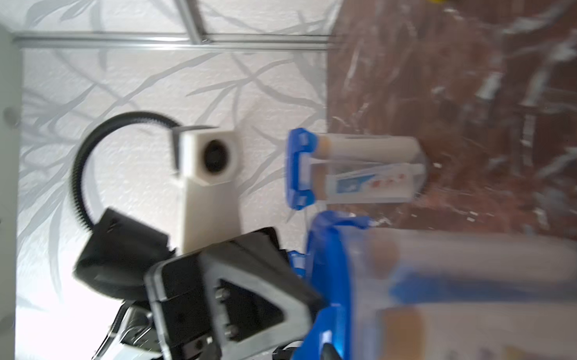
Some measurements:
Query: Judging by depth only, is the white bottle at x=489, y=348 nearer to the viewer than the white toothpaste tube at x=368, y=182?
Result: Yes.
